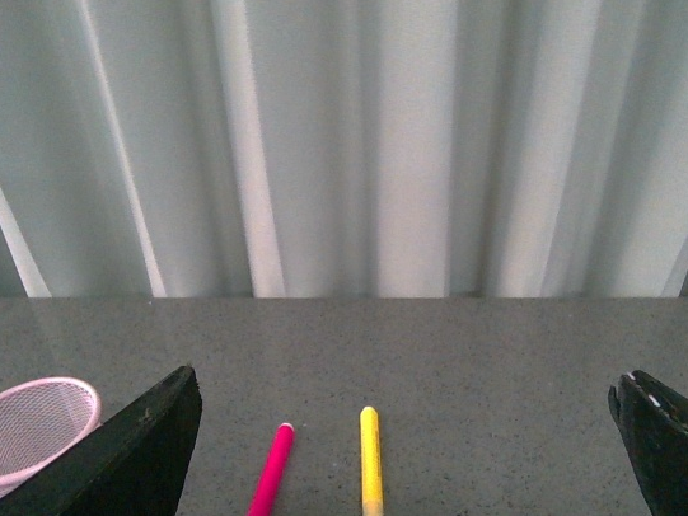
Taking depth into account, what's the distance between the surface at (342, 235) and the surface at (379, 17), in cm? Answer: I get 25.8 centimeters.
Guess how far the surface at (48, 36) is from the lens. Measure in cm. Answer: Roughly 55.8 centimeters from the viewpoint.
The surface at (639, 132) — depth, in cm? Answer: The camera is 56.6 centimeters from the surface at (639, 132).
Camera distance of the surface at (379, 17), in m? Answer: I'd estimate 0.512 meters.
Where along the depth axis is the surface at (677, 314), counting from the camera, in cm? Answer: It's about 58.7 centimeters away.
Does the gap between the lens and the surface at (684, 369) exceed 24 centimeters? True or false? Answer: True.
